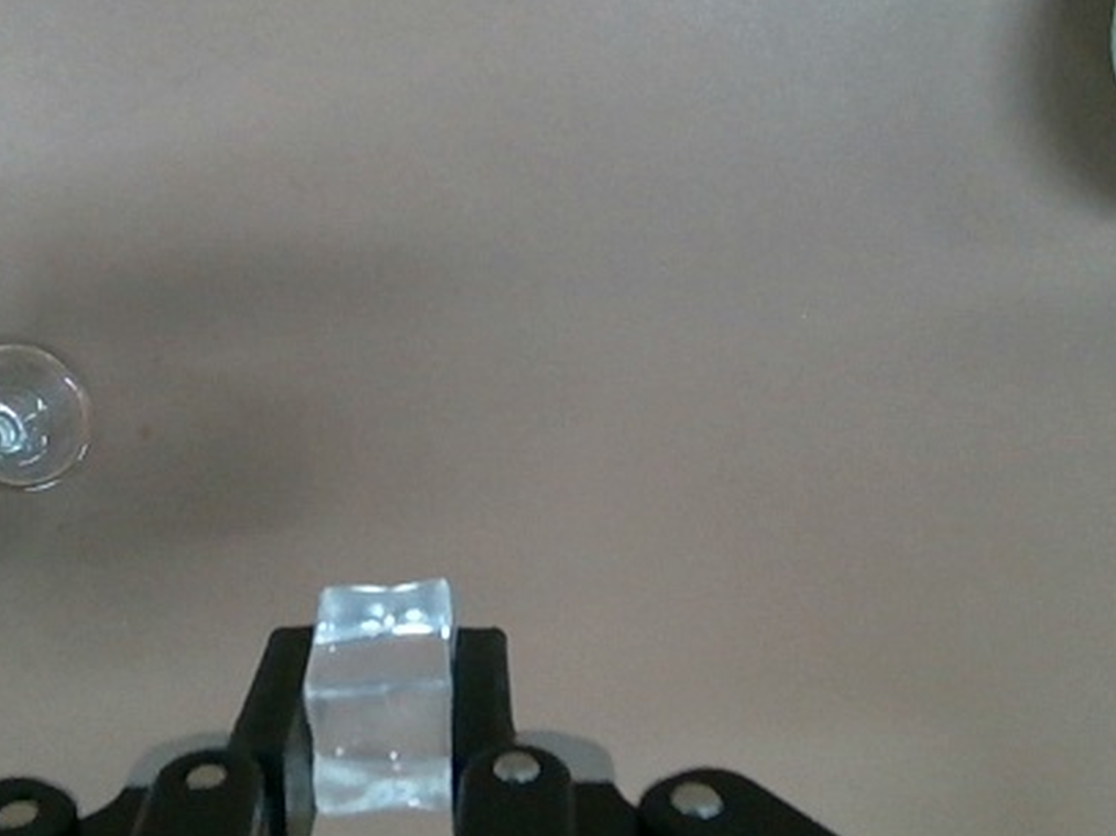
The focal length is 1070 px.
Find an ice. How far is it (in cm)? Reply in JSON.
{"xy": [379, 653], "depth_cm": 14.4}
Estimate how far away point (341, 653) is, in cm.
14.5
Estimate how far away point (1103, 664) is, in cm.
46.8
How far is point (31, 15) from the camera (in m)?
0.440
